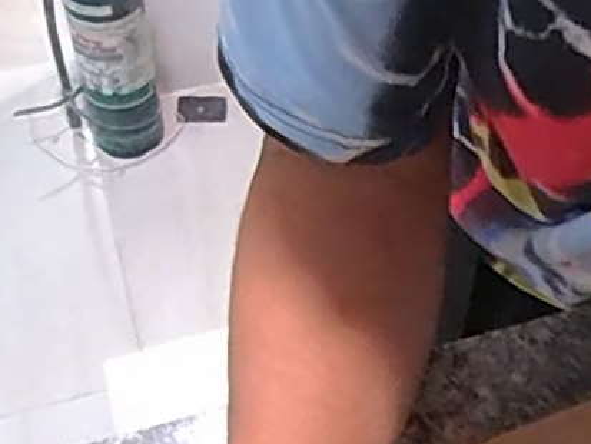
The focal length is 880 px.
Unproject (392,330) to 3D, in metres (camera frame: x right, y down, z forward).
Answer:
(0.037, 0.041, 0.338)

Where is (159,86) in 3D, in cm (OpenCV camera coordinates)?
(-24.2, -24.0, 155.8)

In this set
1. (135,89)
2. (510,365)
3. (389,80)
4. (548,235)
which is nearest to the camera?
(389,80)

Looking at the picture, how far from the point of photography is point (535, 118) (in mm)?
294

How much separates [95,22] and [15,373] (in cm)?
56.2

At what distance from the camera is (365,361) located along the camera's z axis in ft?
1.07

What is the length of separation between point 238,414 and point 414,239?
0.10 metres

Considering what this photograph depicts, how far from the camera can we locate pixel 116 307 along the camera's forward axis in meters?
1.48

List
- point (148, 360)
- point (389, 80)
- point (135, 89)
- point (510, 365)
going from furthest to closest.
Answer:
point (135, 89) > point (148, 360) > point (510, 365) > point (389, 80)

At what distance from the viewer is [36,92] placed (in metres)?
1.75

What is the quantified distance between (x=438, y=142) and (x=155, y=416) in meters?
1.01

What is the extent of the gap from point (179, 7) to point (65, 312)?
54.3cm

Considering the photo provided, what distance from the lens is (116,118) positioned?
1.59 metres

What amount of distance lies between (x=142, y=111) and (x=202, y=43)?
16.4 centimetres

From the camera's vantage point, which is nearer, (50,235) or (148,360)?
(148,360)

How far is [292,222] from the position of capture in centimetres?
35.6

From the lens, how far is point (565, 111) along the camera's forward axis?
0.931ft

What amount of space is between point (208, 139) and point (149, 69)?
0.18 metres

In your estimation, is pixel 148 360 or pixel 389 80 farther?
pixel 148 360

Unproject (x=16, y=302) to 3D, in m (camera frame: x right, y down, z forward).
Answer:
(-0.460, 0.133, 1.455)

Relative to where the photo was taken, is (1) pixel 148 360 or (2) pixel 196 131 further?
(2) pixel 196 131

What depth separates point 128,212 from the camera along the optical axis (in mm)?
1517

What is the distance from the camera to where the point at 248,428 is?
32.1cm
